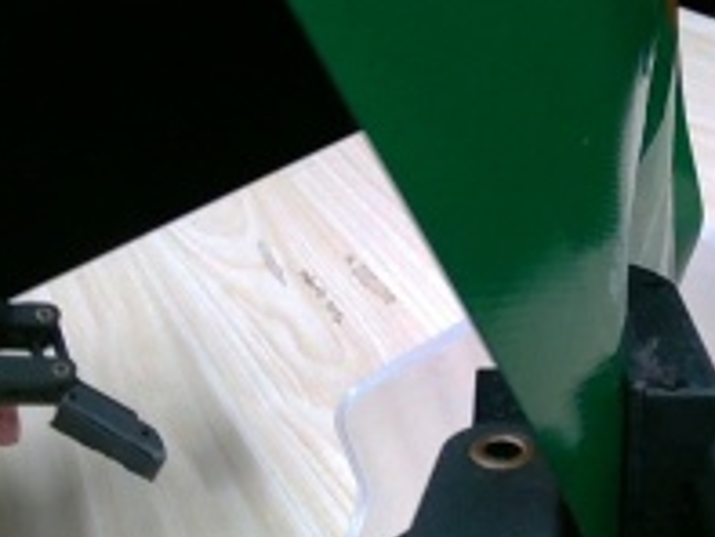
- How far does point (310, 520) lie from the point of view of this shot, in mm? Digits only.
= 309
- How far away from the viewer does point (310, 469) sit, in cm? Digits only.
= 32.8
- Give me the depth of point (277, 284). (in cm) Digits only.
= 43.0
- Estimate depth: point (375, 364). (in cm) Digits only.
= 36.1
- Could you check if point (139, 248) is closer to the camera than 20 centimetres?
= no
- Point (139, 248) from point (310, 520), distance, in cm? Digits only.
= 24.2
